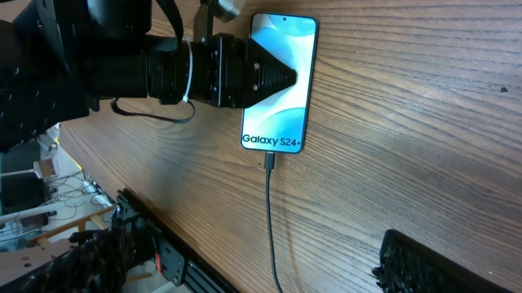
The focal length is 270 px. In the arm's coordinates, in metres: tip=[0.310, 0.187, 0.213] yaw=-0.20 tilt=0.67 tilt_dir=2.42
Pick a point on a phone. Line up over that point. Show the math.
Phone: pixel (283, 32)
Where the gripper would land: (379, 158)
Offset right in the picture ≈ -0.111 m
Offset up in the picture ≈ 0.143 m
Picture right, in the arm's axes = (cos(yaw), sin(yaw)) = (cos(-0.20), sin(-0.20)) = (0.980, -0.199)
Picture up, in the arm's axes = (-sin(yaw), cos(yaw)) = (0.199, 0.980)
Move = offset right × picture right + offset up × picture up = -0.111 × (0.980, -0.199) + 0.143 × (0.199, 0.980) = (-0.080, 0.162) m
Goal = tip + move = (0.310, 0.187) + (-0.080, 0.162) = (0.230, 0.349) m
Length of the move = √((-0.080)² + 0.162²) = 0.181 m
Lined up before moving (within 0.02 m)? 0.181 ≥ 0.02, so no
